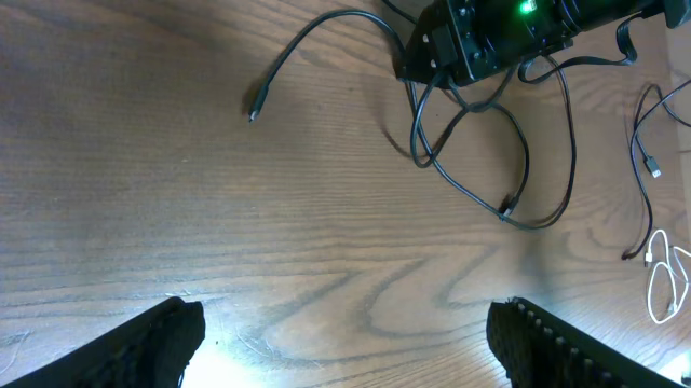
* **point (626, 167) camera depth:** 60.8 cm
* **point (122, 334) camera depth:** 7.0 cm
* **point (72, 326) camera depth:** 20.7 cm
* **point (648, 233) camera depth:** 63.6 cm
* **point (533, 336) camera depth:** 8.0 cm
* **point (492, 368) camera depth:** 39.4 cm
